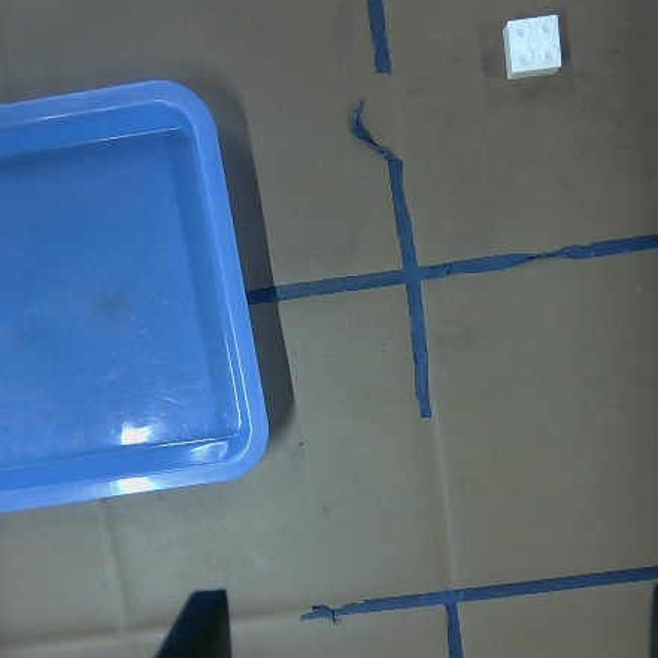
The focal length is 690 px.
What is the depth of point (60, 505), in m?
0.512
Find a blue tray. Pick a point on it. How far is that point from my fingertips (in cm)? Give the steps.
Where the fingertips would meet: at (436, 602), depth ≈ 16.0 cm
Blue tray: at (81, 355), depth ≈ 49.3 cm
Ahead = object depth − fingertip depth = 49.3 − 16.0 = 33.3 cm
Right of the fingertips ≈ -22.8 cm
Down from the fingertips ≈ -5.5 cm
Distance = √(ahead² + right² + down²) = √(33.3² + (-22.8)² + (-5.5)²) = 40.7 cm
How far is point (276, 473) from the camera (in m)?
0.504
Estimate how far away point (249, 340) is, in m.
0.460
